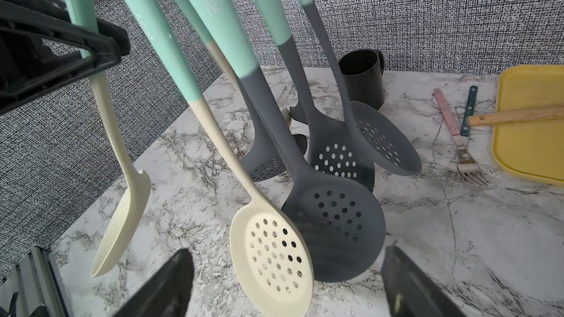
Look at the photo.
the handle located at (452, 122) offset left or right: right by 0.280 meters
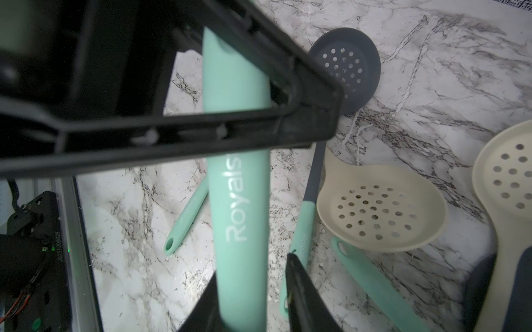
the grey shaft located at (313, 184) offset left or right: right by 0.060 meters
